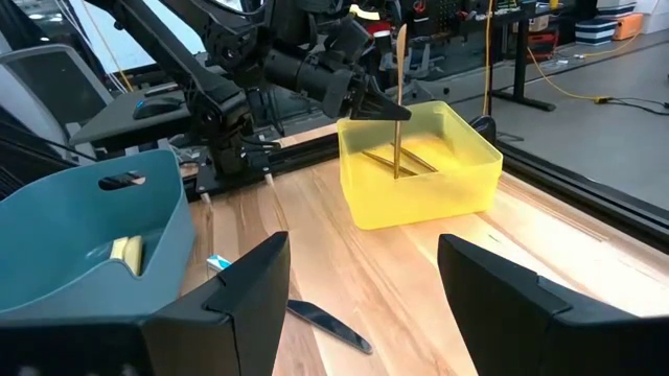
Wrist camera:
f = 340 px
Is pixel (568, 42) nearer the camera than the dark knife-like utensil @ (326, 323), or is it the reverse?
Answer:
the dark knife-like utensil @ (326, 323)
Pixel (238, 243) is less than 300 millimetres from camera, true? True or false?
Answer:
false
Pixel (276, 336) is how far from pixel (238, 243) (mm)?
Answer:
368 millimetres
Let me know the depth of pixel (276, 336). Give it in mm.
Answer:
88 millimetres
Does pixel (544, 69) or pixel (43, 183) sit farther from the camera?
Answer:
pixel (544, 69)
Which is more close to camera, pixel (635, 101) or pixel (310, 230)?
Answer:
pixel (310, 230)
